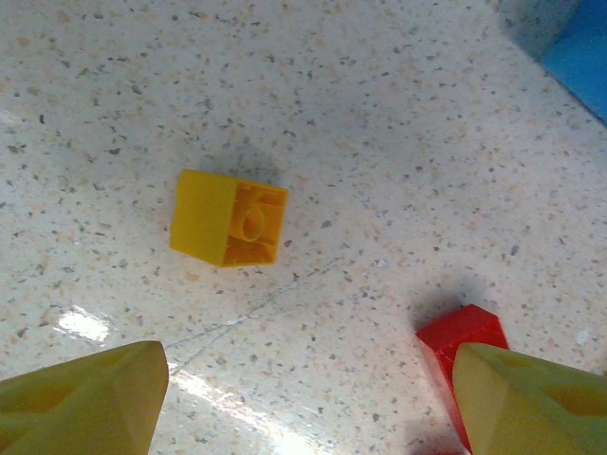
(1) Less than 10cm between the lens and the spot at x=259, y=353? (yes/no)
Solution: no
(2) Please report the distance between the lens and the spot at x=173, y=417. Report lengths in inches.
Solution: around 6.3in
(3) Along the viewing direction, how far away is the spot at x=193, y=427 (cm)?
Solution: around 16.3cm
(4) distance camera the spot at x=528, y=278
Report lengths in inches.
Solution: around 7.2in
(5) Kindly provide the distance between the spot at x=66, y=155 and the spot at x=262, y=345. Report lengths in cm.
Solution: around 11.2cm
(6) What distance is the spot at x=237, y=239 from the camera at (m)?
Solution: around 0.141m
